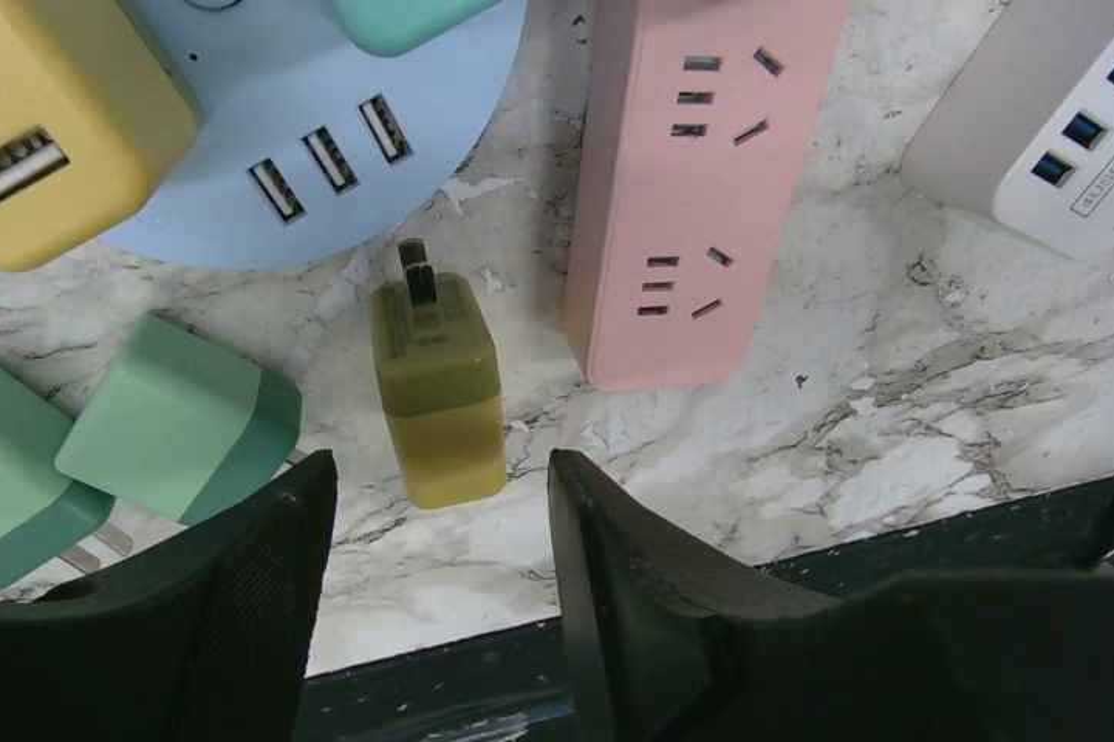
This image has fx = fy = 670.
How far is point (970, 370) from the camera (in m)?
0.233
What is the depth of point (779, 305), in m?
0.202
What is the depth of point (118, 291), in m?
0.163
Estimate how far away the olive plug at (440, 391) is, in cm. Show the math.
Physical size ≈ 6.6 cm
Edges: (412, 239), (462, 502)
Apparent size = √((462 - 412)² + (502 - 239)²) = 268 px
Distance = focal length · physical size / apparent size = 670 · 6.6 / 268 = 16.5 cm
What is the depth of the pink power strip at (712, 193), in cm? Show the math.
Physical size ≈ 4.8 cm
Edges: (579, 179), (790, 202)
Apparent size = √((790 - 579)² + (202 - 179)²) = 212 px
Distance = focal length · physical size / apparent size = 670 · 4.8 / 212 = 15.2 cm
